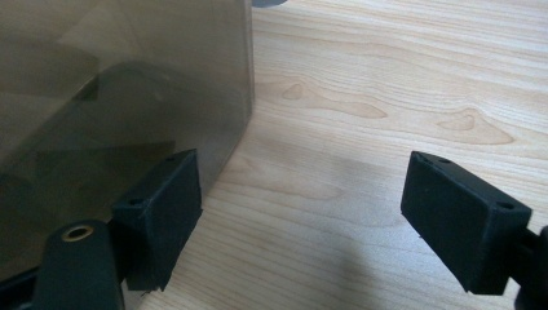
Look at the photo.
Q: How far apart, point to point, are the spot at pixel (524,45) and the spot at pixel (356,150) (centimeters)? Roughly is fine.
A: 15
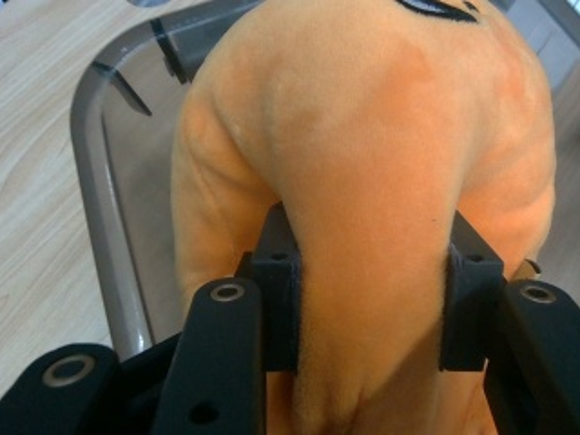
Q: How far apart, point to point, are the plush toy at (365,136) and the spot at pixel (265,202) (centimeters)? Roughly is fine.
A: 4
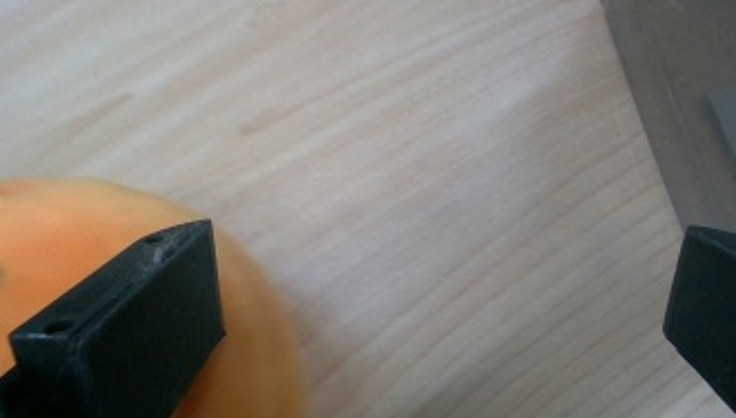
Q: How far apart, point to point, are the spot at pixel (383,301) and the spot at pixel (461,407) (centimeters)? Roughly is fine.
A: 4
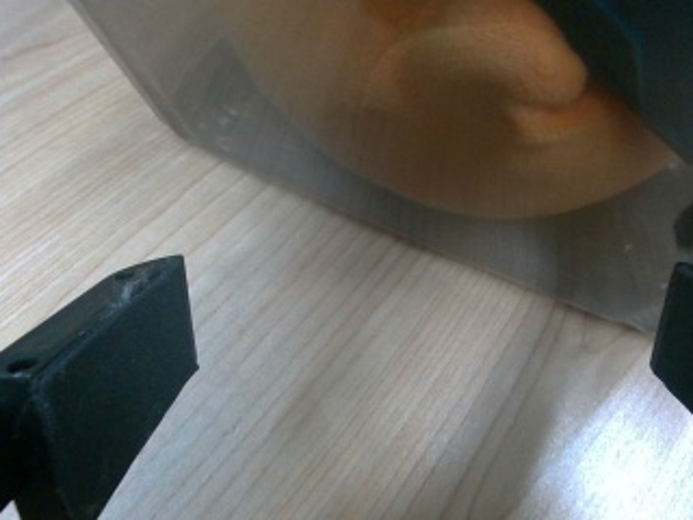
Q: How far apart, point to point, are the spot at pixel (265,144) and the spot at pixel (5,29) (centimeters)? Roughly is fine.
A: 14
